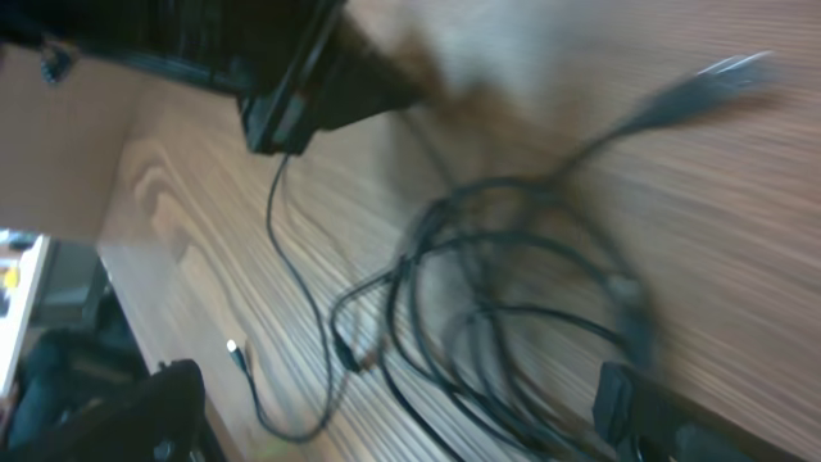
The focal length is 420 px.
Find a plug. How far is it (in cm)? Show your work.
Pixel: (734, 76)
Opposite edges: (690, 78), (707, 112)
Size in pixels = √((707 - 690)² + (112 - 78)²) = 38 px
Actual size ≈ 1.6 cm
Distance from the camera = focal length × actual size / size in pixels = 420 × 1.6 / 38 = 17.7 cm
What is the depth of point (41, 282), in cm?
159.0
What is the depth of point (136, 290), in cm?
56.5
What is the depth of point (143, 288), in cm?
55.2
